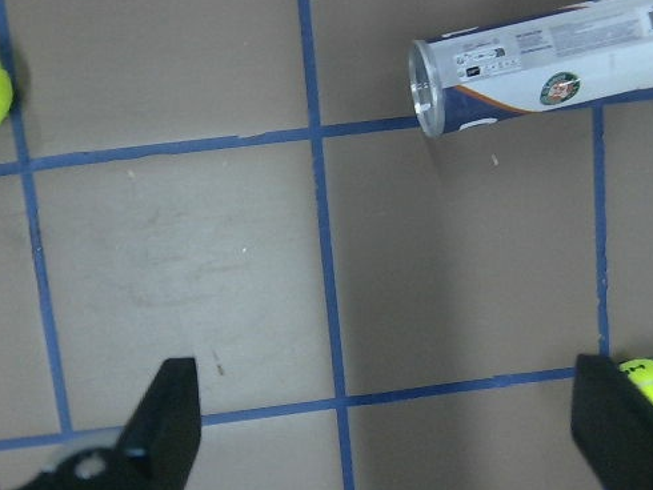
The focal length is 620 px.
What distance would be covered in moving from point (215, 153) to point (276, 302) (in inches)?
5.37

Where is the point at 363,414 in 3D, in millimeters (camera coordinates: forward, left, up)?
(561, -33, -151)

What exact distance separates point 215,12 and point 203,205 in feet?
0.513

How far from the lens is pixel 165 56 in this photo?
1.630ft

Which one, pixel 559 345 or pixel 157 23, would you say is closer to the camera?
pixel 157 23

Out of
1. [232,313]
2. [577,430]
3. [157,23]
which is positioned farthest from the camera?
[232,313]

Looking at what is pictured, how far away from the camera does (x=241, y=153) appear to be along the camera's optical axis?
0.514m

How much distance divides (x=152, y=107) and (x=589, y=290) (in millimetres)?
406

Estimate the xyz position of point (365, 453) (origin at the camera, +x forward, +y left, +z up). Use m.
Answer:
(0.568, -0.035, -0.187)

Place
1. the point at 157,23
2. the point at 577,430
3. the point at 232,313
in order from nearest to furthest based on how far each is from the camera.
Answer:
the point at 577,430
the point at 157,23
the point at 232,313

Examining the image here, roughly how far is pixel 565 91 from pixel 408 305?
21.7cm

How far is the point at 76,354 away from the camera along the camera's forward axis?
1.772 feet

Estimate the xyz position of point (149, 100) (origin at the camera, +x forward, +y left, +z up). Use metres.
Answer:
(0.503, 0.143, 0.117)

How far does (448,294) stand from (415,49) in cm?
21.0

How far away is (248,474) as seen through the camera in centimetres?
56.7

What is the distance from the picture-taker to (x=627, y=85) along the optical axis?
1.510 feet

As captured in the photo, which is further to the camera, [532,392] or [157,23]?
[532,392]

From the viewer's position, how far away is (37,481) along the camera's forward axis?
0.336 ft

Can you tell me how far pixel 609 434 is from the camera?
124mm

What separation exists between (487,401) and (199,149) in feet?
1.099

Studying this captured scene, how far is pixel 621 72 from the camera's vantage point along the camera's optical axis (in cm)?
44.7

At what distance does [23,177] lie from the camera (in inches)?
20.10

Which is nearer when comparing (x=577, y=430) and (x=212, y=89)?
(x=577, y=430)
